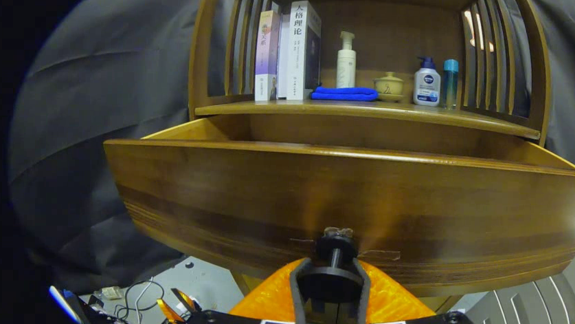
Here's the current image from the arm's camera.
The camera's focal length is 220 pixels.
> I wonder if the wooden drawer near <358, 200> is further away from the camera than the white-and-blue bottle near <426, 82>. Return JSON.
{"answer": false}
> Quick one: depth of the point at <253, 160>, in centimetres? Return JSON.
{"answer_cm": 14.1}
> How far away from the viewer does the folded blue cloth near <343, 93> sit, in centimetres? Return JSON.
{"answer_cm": 44.0}
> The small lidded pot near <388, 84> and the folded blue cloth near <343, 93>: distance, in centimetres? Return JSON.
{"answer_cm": 12.3}
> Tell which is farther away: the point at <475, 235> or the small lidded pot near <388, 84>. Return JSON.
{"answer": "small lidded pot near <388, 84>"}
